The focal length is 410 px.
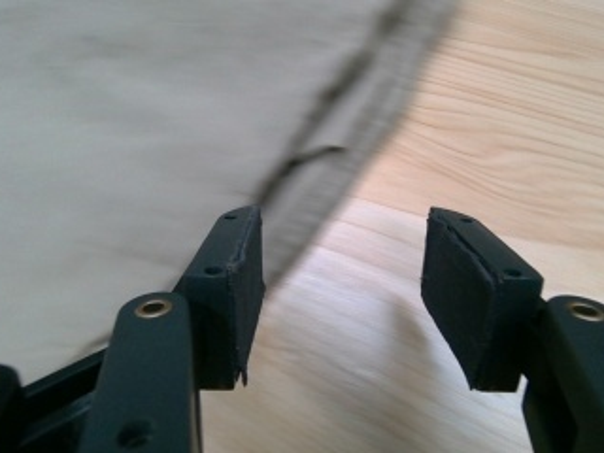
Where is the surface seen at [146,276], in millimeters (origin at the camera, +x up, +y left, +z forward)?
(-15, 47, 125)

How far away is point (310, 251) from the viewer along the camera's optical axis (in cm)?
12.8

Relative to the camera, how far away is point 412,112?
16.1 cm

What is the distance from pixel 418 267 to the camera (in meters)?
0.125

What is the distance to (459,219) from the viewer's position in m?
0.090

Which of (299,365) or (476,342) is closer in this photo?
(476,342)

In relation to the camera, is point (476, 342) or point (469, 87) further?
point (469, 87)

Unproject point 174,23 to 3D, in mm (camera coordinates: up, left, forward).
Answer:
(97, 61, 196)

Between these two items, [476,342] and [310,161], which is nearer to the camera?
[476,342]

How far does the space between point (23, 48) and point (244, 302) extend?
7.44 inches

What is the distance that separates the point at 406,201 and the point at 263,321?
0.204 feet

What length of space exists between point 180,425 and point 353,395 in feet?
0.227

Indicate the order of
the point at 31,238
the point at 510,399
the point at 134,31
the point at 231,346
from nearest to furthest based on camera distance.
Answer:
the point at 231,346 → the point at 510,399 → the point at 31,238 → the point at 134,31

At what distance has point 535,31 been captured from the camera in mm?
187

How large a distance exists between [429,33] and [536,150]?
0.079m

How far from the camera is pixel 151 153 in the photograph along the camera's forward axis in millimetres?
152

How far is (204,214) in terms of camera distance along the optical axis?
5.37 inches

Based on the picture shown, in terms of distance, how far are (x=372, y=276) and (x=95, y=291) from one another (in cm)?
8.3

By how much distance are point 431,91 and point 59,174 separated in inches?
5.75

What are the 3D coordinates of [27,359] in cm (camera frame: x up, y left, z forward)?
(-3.6, 7.5, 11.3)

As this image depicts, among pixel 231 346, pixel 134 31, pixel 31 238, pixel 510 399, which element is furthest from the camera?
pixel 134 31

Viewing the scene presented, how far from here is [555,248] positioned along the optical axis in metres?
0.127

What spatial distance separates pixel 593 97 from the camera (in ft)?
0.534
